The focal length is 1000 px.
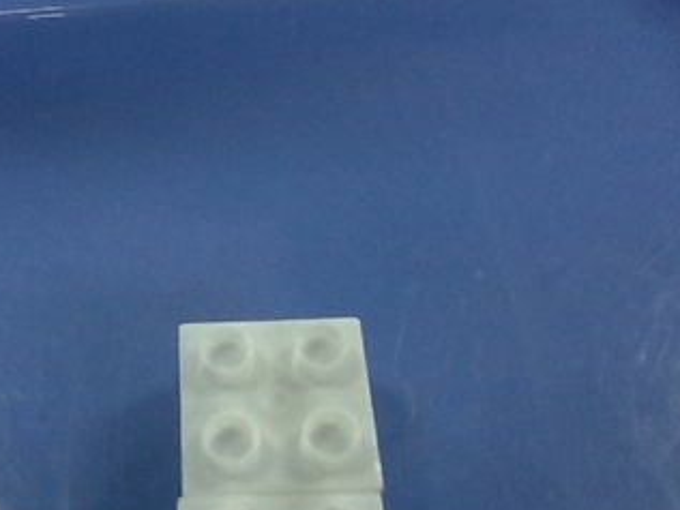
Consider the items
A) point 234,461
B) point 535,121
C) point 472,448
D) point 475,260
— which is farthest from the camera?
point 535,121

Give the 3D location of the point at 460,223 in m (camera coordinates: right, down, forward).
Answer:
(0.025, -0.007, 0.219)

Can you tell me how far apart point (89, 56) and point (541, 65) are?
10.9 centimetres

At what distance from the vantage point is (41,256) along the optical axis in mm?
204

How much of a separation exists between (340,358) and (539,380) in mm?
48

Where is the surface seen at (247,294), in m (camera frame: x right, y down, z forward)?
(-0.019, 0.008, 0.203)

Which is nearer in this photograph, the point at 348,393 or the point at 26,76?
the point at 348,393

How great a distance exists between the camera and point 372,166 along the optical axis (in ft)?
0.74

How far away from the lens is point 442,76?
0.800 feet

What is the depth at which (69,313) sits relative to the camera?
19.7 cm

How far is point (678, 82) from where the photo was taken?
0.25 m

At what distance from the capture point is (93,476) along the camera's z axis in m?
0.18

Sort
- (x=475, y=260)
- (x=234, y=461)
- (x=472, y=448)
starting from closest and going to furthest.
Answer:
(x=234, y=461) < (x=472, y=448) < (x=475, y=260)

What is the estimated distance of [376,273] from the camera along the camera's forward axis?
0.687 ft

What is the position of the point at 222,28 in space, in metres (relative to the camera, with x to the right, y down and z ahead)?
(-0.029, -0.056, 0.247)

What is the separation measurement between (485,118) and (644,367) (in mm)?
68

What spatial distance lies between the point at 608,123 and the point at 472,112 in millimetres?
31

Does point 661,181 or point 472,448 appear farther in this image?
point 661,181

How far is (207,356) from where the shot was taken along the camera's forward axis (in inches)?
6.68

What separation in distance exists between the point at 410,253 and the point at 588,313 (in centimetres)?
3.7

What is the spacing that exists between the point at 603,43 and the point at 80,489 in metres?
0.17

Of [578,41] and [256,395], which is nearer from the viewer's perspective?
[256,395]

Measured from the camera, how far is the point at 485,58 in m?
0.25
